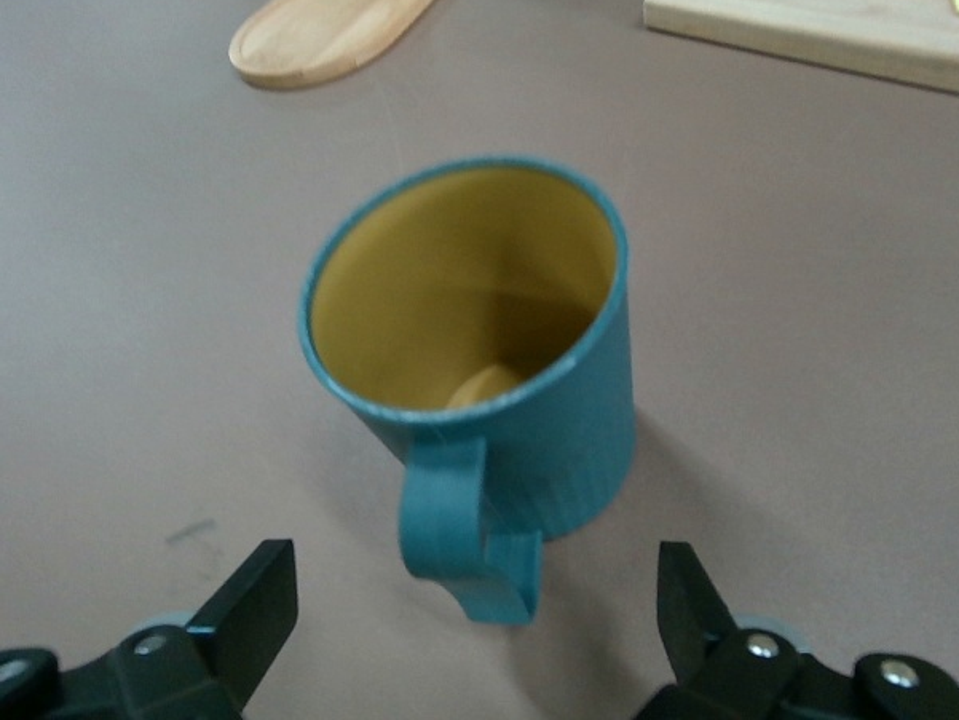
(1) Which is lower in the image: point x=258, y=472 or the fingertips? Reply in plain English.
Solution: In the image, the fingertips appear lower than point x=258, y=472.
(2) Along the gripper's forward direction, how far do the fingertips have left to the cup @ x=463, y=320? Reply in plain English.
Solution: Counting only the direction the gripper points, the cup @ x=463, y=320 is ahead of the jaw tips by 6.0 centimeters.
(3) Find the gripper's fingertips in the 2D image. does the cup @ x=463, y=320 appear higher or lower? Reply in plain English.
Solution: In the 2D image, the cup @ x=463, y=320 appears higher than the gripper's fingertips.
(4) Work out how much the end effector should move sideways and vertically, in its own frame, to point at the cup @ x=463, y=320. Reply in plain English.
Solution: The alignment correction needed for the cup @ x=463, y=320 in the gripper's frame is 0.8 centimeters to the left and 6.6 centimeters up.
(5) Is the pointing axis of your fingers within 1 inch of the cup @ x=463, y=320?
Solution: no
